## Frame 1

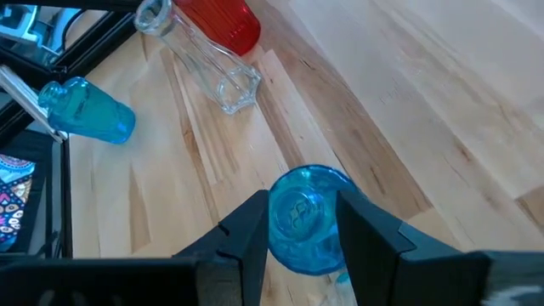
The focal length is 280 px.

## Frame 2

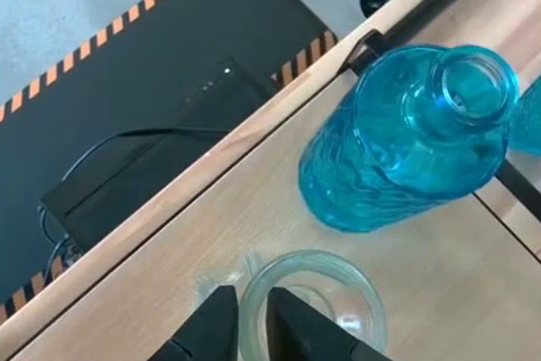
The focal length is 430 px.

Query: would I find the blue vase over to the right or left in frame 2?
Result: right
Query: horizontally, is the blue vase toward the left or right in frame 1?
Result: left
